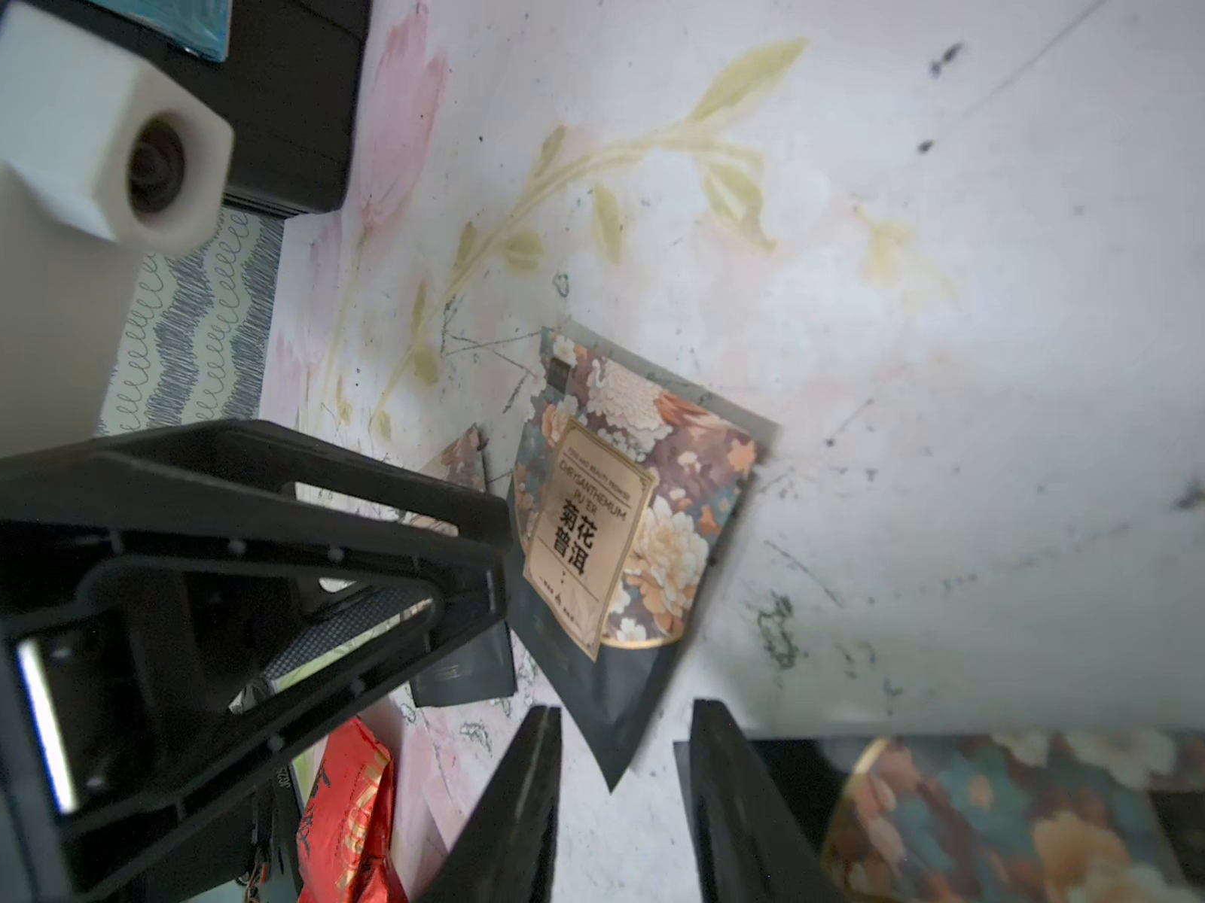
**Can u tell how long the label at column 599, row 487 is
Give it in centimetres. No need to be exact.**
5 cm

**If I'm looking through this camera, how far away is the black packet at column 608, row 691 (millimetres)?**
131 mm

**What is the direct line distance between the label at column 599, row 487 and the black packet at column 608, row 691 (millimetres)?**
49 mm

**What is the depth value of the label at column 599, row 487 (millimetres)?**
137 mm

